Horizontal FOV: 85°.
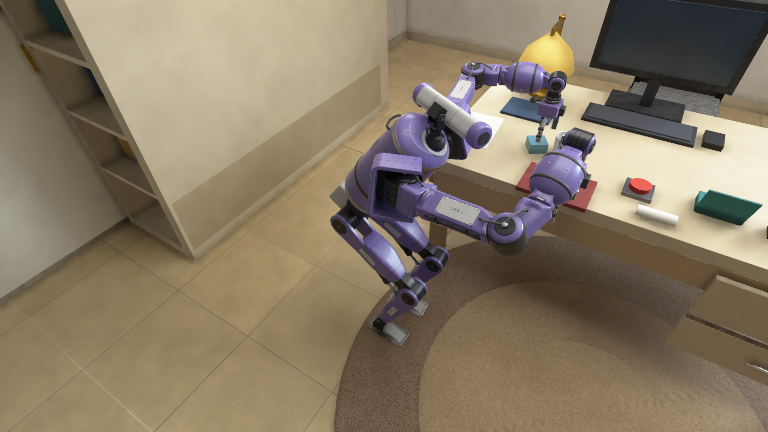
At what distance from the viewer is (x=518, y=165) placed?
1873 mm

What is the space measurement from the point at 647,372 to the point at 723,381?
323 mm

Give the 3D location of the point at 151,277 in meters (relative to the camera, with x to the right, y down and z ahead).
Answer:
(-1.359, 0.359, 2.460)

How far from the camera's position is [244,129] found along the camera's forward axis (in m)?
2.51

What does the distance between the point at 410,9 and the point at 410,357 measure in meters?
4.13

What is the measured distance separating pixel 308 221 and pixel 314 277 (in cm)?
47.8

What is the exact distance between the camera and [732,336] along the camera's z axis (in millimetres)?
1604

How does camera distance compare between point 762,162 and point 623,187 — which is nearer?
point 623,187

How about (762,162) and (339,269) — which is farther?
(339,269)

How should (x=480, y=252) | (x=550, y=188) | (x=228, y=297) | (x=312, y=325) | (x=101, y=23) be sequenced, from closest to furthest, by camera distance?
(x=550, y=188), (x=101, y=23), (x=312, y=325), (x=228, y=297), (x=480, y=252)

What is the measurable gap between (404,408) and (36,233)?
2220 mm

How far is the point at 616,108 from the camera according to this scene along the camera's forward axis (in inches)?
85.23

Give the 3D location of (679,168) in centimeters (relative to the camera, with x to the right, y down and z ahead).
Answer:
(128.4, -20.6, 182.9)

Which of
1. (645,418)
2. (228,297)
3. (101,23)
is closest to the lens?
(101,23)

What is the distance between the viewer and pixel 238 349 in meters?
2.11

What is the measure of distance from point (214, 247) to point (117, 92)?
1.09 m

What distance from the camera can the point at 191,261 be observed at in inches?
100.12

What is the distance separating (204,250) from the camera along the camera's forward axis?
2.58 metres

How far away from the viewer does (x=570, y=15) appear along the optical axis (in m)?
3.98

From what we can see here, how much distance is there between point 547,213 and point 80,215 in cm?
265.6

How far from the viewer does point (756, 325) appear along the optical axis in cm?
152.5

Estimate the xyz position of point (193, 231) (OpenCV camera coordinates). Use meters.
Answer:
(-1.111, 0.090, 2.455)

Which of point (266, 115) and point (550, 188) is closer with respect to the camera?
point (550, 188)
